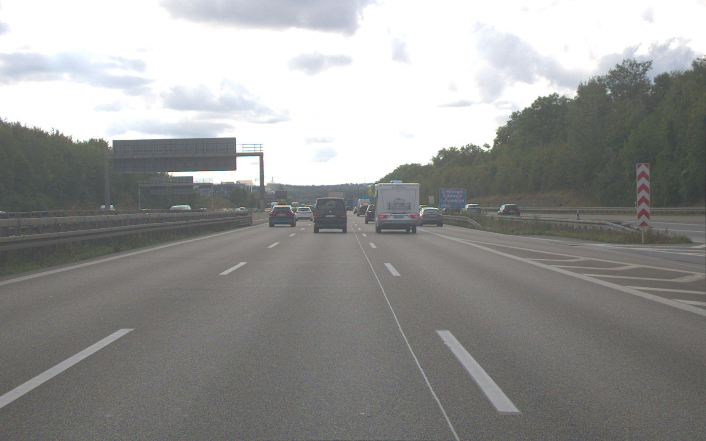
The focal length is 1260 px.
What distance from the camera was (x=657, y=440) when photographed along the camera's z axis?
815 cm

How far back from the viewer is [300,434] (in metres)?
8.19

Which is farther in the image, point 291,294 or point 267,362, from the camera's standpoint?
point 291,294

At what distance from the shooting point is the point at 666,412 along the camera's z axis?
9.27 m

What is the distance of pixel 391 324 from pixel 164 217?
130 ft

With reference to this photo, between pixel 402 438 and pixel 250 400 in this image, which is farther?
pixel 250 400

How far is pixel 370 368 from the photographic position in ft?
38.1

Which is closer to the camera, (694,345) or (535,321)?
(694,345)

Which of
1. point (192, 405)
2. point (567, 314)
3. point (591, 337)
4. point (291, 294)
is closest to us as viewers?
point (192, 405)

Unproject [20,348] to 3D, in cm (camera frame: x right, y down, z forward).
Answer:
(-346, 137, 1319)

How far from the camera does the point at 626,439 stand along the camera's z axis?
8176mm

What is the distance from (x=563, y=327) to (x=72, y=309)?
685 cm

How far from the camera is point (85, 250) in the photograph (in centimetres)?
3383

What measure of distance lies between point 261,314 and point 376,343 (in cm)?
377

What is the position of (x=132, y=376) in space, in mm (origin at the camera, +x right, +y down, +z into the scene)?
(-1919, 1399, 11077)

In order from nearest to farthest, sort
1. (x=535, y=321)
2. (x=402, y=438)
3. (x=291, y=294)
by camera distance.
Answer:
1. (x=402, y=438)
2. (x=535, y=321)
3. (x=291, y=294)

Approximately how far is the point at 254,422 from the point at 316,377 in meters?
2.22

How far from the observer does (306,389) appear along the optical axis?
1032cm

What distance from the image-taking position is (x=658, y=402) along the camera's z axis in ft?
31.7

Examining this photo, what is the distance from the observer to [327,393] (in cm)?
1009

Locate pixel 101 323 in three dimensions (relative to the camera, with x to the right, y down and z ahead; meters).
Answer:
(-3.11, 1.33, 15.69)

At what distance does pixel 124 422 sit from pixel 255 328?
650 centimetres

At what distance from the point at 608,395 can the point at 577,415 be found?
957mm
